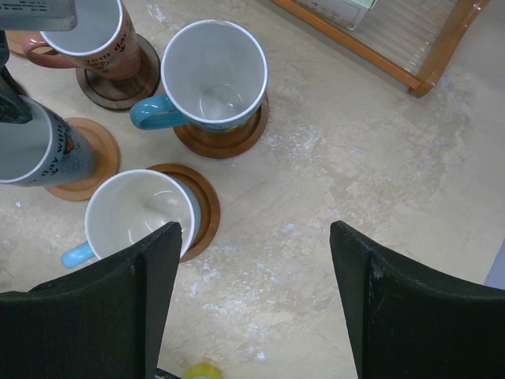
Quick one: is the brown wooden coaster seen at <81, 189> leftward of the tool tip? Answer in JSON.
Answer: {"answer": true}
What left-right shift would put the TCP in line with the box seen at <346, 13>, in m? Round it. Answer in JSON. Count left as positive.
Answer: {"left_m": -0.09}
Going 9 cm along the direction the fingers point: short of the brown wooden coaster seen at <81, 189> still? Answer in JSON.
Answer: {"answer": true}
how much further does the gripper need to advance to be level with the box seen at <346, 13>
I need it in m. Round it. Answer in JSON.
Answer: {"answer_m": 0.27}
